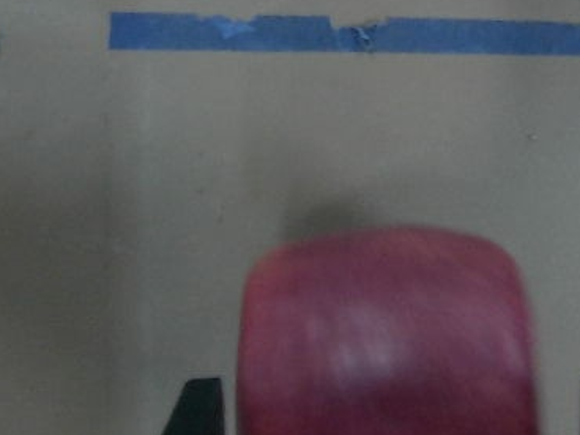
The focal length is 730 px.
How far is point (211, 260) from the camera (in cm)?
20.4
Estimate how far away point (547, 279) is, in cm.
21.9
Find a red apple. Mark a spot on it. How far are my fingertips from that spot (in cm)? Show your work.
Where the fingertips would meet: pixel (399, 405), depth ≈ 16.0 cm
Red apple: pixel (386, 377), depth ≈ 14.6 cm
Forward = object depth - fingertip depth = 14.6 - 16.0 = -1.4 cm
Right of the fingertips ≈ -0.4 cm
Down from the fingertips ≈ -1.1 cm
Total distance = sqrt(forward^2 + right^2 + down^2) = sqrt((-1.4)^2 + (-0.4)^2 + (-1.1)^2) = 1.8 cm
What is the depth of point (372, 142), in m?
0.207
